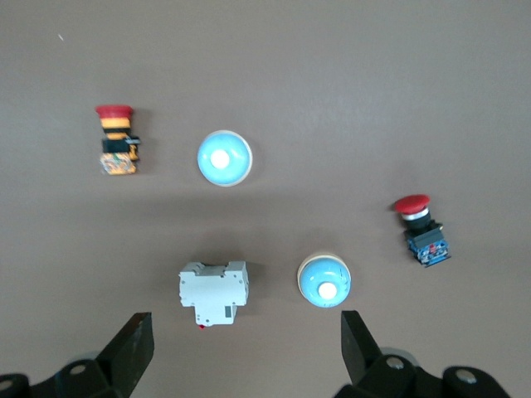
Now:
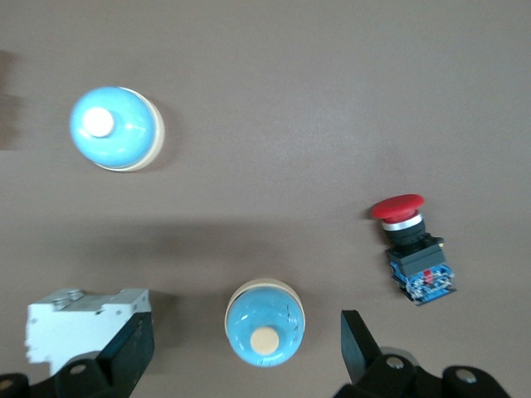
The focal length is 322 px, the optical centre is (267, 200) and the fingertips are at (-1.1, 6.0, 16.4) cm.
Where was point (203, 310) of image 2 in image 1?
[283, 273]
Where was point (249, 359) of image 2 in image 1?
[316, 303]
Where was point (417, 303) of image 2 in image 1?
[425, 265]
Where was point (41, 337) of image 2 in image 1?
[188, 291]
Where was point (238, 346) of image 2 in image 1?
[309, 295]
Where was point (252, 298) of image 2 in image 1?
[316, 266]
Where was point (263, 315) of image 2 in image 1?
[324, 276]
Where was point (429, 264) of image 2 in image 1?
[433, 240]
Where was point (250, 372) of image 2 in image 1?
[318, 311]
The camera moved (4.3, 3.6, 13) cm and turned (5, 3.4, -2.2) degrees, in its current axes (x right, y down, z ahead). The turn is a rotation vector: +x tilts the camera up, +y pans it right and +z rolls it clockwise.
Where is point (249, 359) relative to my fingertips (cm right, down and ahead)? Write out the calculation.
Same point in image 1: (316, 303)
Lens distortion: small
With the camera's turn undone = (316, 303) rotated by (-5, -3.4, 2.2) degrees = (293, 336)
Parallax in x = 293 - 249 = 44 px
Pixels from centre = 293 - 267 = 26 px
Depth = (focal length * move right - pixels from centre * move ahead) / parallax = (322 * 4.3 - 26 * 13) / 44 = (1384.6 - 338) / 44 = 1046.6 / 44 = 23.8 cm
Right of the camera = (x - centre x) * depth / focal length = (249 - 267) * 23.8 / 322 = -1.3 cm
Down from the camera = (y - centre y) * depth / focal length = (359 - 200) * 23.8 / 322 = 11.8 cm
Offset = (right, down, depth) - fingertips = (-1.3, 11.8, 23.8) - (-1.1, 6.0, 16.4) = (-0.2, 5.8, 7.4) cm
Is that point where the fingertips would close? no
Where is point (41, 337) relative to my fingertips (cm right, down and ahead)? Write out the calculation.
Same point in image 1: (188, 291)
Lens distortion: small
With the camera's turn undone = (188, 291) rotated by (-5, -3.4, 2.2) degrees = (161, 320)
Parallax in x = 161 - 41 = 120 px
Pixels from centre = 161 - 267 = -106 px
Depth = (focal length * move right - pixels from centre * move ahead) / parallax = (322 * 4.3 - (-106) * 13) / 120 = (1384.6 - (-1378)) / 120 = 2762.6 / 120 = 23.0 cm
Right of the camera ~ -16.4 cm
Down from the camera ~ 9.9 cm
Offset = (right, down, depth) - fingertips = (-16.4, 9.9, 23.0) - (-1.1, 6.0, 16.4) = (-15.3, 3.9, 6.6) cm
Is that point where the fingertips would close? no
